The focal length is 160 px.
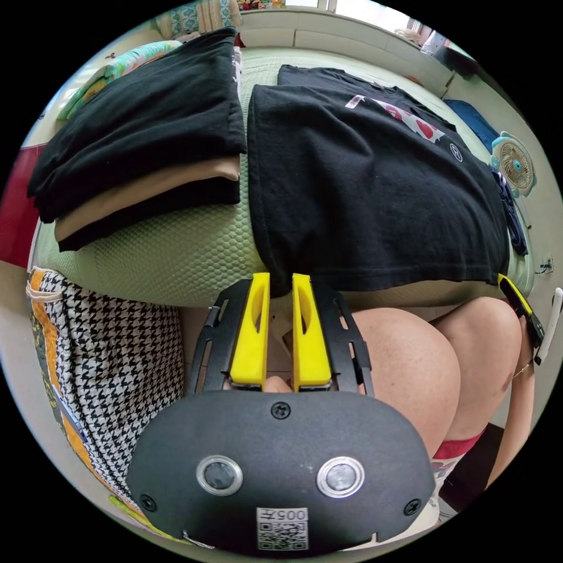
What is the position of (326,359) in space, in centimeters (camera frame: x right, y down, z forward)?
(1.9, 3.4, 7.2)

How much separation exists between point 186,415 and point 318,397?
48 millimetres

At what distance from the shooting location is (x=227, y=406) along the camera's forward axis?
0.047m

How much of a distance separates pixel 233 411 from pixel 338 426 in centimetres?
3.6

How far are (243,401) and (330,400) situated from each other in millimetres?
31

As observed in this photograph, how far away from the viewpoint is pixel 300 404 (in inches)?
1.92

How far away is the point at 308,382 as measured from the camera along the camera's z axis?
0.209 feet

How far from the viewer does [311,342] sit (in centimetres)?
7.9

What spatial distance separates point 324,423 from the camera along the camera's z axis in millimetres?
43

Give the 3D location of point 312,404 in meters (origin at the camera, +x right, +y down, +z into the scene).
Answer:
(0.009, 0.041, 0.048)

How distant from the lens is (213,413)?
0.044 meters

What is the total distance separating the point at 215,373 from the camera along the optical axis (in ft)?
0.205

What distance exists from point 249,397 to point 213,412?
1.4 cm

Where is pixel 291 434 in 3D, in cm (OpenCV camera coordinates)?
(0.2, 4.8, 4.1)

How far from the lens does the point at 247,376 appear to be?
0.063 meters

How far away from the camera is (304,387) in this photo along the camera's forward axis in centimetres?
6.3
